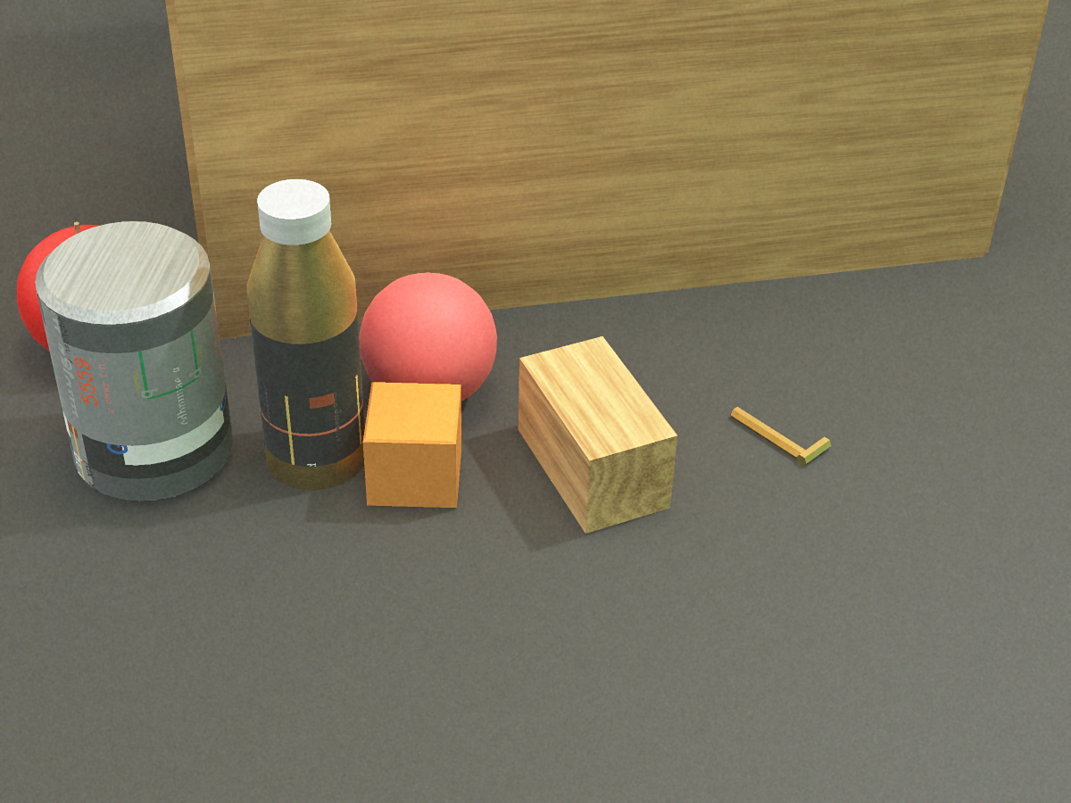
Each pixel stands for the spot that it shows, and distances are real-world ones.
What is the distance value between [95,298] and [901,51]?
411mm

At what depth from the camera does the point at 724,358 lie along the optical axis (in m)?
0.847

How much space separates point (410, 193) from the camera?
816 millimetres

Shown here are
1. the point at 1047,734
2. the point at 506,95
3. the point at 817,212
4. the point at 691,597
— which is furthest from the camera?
the point at 817,212

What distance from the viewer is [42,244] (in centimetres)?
80.7

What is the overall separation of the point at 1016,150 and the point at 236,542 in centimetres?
54.9

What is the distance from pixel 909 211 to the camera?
0.888 m

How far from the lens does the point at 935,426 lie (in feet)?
2.656

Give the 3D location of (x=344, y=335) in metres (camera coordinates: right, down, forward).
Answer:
(-0.083, -0.029, 0.719)

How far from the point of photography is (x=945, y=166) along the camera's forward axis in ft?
2.866

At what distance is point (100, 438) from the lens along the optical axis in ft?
2.398

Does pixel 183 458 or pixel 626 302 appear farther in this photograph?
pixel 626 302

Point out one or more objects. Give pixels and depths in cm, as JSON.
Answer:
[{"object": "ball", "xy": [428, 334], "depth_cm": 76.5}, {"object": "hex key", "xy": [780, 439], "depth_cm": 79.2}]

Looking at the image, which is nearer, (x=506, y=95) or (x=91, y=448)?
(x=91, y=448)

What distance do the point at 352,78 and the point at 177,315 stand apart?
15.0cm

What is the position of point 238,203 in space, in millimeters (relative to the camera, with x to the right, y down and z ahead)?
(-144, -96, 800)

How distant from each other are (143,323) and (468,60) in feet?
0.666

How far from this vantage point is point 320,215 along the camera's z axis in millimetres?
684
